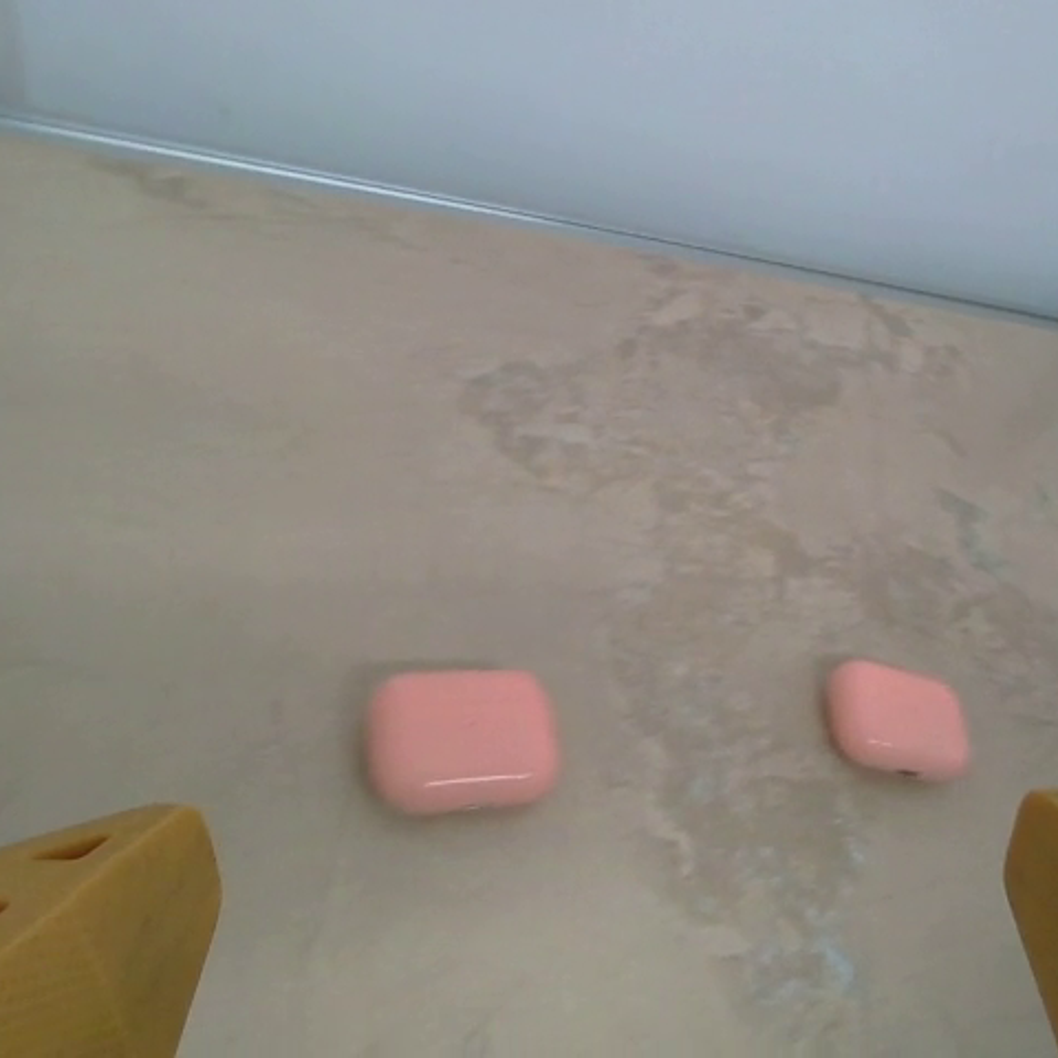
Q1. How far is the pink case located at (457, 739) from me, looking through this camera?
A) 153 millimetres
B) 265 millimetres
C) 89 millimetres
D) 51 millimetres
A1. B

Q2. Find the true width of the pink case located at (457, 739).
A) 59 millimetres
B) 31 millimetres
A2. A

